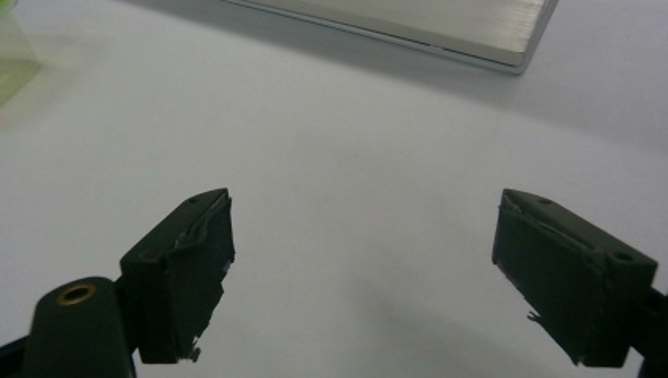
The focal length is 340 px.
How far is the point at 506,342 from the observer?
132 mm

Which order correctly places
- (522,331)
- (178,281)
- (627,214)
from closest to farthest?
(178,281) < (522,331) < (627,214)

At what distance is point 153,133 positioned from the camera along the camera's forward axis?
0.697 ft

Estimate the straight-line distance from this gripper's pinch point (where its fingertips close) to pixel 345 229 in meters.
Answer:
0.06

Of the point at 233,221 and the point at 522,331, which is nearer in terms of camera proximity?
the point at 522,331

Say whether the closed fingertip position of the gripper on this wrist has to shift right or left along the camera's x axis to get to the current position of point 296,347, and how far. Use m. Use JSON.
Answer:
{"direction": "left", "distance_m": 0.023}

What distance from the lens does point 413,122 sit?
206 millimetres

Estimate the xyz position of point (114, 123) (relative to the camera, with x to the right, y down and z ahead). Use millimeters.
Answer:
(-141, -42, 219)

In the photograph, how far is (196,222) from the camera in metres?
0.08

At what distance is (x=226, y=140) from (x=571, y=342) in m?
0.19

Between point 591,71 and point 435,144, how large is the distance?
0.417ft

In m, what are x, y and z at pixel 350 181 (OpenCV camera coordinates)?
(0.009, -0.004, 0.183)

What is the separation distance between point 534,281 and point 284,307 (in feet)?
0.33

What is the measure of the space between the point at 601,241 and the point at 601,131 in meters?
0.17

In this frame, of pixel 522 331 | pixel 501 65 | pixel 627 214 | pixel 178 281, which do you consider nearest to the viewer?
pixel 178 281

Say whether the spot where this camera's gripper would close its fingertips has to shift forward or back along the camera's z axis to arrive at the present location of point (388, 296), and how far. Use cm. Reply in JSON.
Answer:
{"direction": "forward", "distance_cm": 3.3}

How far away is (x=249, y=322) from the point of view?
143mm

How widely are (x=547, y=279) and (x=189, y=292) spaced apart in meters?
0.08

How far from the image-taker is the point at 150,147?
205 mm

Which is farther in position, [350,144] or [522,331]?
[350,144]

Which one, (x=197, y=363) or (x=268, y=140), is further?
(x=268, y=140)

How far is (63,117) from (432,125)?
0.24 m

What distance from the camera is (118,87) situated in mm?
242

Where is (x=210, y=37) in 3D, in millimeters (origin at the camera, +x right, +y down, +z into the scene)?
(-100, -123, 276)

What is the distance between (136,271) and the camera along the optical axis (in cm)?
6.3

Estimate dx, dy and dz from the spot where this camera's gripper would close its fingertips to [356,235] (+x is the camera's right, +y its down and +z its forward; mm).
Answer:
(2, 16, 51)

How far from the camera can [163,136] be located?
21.0cm
